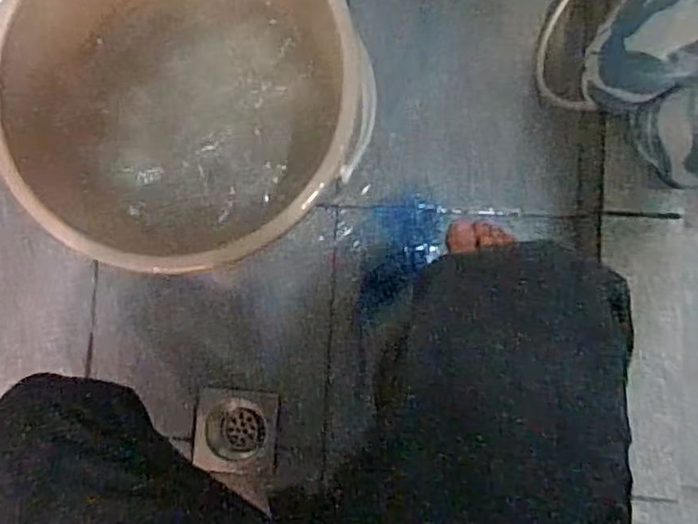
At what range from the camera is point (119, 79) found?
2.020 feet

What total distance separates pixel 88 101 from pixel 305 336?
372mm

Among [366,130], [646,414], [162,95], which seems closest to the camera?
[366,130]

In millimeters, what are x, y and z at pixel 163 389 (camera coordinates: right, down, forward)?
(-228, 155, 773)

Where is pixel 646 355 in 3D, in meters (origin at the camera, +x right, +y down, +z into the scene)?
(0.316, 0.099, 0.737)

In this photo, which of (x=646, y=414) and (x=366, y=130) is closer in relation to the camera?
(x=366, y=130)

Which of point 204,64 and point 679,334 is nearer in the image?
point 204,64

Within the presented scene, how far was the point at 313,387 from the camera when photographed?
0.78 m

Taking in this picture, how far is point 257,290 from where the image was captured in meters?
0.79

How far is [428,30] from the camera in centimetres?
78.9

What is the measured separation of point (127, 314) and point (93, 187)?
0.700 feet

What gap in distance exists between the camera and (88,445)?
0.53 m

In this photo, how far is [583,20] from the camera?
0.76m

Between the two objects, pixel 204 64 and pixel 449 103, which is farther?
pixel 449 103

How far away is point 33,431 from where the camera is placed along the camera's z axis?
1.717ft

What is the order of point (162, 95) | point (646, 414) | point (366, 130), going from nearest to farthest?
1. point (366, 130)
2. point (162, 95)
3. point (646, 414)

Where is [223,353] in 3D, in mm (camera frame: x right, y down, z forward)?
(-156, 113, 789)

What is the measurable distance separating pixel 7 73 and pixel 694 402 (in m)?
0.77

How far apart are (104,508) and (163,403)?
25.7 centimetres

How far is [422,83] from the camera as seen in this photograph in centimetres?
78.5

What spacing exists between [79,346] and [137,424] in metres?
0.26

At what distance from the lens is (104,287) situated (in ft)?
2.52
